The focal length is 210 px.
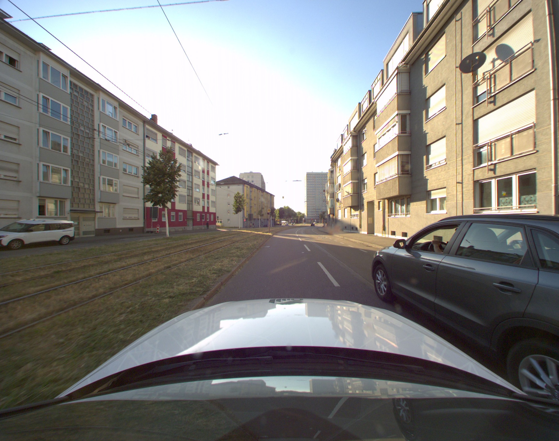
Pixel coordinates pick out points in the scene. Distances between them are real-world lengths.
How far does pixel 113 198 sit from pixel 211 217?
25961mm

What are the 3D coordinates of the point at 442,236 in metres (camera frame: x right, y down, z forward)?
(2.09, 0.22, 2.75)

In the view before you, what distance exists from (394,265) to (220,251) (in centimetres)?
851

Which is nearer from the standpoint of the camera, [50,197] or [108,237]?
[50,197]

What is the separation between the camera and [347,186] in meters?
25.9

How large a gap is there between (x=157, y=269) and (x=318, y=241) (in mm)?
11066

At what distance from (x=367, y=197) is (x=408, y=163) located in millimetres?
7761

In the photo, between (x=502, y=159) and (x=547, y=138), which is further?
(x=502, y=159)

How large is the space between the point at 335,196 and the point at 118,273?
111 feet

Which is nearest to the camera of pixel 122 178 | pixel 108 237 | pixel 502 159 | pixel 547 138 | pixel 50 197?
pixel 547 138

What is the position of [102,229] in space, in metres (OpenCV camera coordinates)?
(-19.40, 1.05, 22.38)

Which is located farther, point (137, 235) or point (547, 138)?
point (137, 235)

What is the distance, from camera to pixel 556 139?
6.45m

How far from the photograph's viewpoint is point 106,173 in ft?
74.0

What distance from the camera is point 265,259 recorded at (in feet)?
27.8

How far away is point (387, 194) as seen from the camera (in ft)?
51.2

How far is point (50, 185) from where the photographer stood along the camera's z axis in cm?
1744

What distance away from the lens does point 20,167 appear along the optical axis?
1586cm

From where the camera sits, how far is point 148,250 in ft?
36.1

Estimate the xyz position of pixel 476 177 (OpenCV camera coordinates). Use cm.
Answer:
(851, -182, 924)

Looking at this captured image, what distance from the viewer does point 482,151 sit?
9.11 meters

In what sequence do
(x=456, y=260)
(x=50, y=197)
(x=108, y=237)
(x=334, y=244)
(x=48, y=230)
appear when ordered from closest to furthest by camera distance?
(x=456, y=260), (x=334, y=244), (x=48, y=230), (x=50, y=197), (x=108, y=237)

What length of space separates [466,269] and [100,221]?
2922 cm
